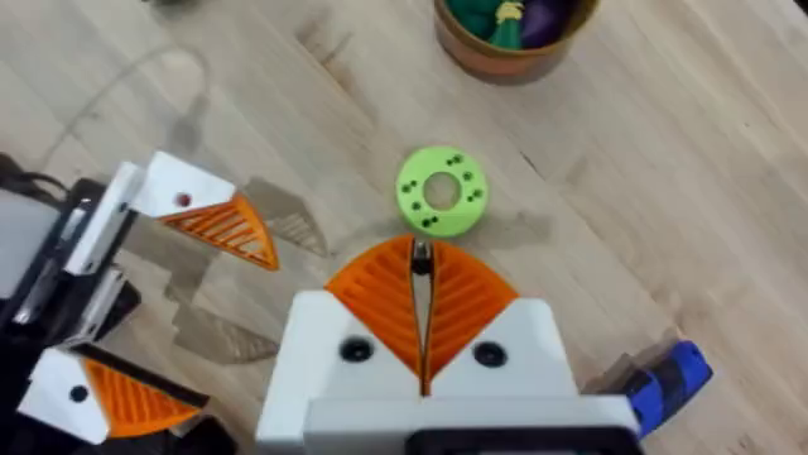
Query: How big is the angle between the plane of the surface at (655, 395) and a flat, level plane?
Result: Approximately 11°
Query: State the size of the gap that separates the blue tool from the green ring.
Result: Approximately 22 cm
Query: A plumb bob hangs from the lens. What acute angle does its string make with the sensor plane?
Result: Approximately 86°
